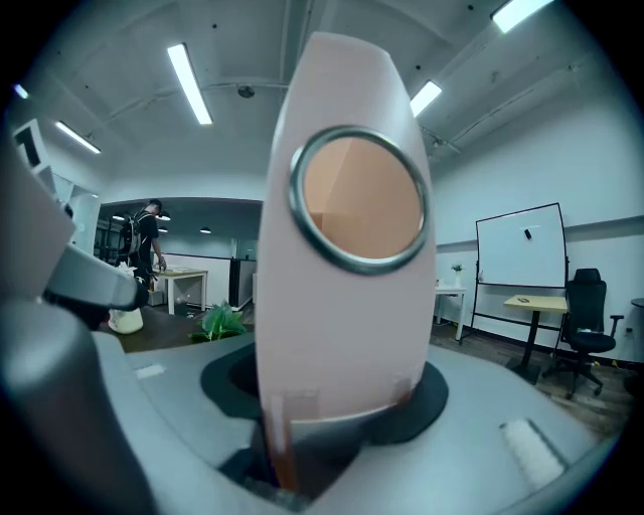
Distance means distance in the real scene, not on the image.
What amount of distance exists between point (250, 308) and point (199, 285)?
1.04 metres

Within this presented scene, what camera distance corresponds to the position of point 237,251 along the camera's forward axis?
5.34 m

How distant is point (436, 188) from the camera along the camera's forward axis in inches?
91.96

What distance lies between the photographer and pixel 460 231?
1918 mm

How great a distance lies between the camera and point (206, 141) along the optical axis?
229.0 centimetres

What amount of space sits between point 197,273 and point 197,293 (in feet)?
1.49

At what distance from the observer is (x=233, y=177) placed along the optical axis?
250.2 cm

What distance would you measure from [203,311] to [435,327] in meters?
3.99

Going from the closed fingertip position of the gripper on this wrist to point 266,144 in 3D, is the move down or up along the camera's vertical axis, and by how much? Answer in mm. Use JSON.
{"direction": "up", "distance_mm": 2379}

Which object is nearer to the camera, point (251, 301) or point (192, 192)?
point (192, 192)

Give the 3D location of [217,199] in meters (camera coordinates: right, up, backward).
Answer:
(-2.031, 1.073, -2.447)

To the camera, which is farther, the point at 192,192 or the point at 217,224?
the point at 217,224

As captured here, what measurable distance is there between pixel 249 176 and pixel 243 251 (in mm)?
3551

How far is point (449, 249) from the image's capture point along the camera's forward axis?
7.089 feet

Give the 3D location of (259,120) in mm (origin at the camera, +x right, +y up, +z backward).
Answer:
(-1198, 2485, -2096)

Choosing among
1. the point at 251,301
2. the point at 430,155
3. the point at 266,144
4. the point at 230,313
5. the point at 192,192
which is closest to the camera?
the point at 230,313

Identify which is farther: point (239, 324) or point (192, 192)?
point (192, 192)

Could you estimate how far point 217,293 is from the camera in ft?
7.67

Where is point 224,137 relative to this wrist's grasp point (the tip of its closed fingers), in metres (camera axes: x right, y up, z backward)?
(-2.101, 2.565, -2.270)

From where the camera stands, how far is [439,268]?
2.34 m

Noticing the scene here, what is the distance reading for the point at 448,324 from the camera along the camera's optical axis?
2087mm

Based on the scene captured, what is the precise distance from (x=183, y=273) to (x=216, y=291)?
0.79 m

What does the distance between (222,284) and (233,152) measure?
2625mm

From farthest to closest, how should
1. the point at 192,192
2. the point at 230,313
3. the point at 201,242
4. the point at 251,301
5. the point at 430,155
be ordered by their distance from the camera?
the point at 201,242
the point at 251,301
the point at 192,192
the point at 430,155
the point at 230,313

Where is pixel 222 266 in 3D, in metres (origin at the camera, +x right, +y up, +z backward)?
(-1.783, -0.177, -2.372)

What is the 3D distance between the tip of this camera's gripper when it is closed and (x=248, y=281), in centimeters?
339.2

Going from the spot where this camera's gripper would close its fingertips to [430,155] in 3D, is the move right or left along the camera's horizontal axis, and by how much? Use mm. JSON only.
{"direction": "right", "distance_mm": 1856}
